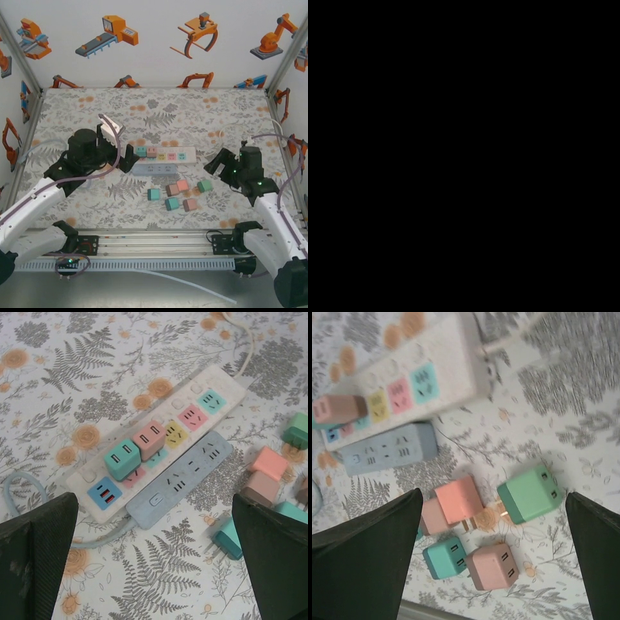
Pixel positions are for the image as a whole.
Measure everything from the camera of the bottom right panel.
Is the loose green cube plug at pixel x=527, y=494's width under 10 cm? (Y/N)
Y
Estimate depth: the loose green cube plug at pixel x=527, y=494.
22.0 cm from the camera.
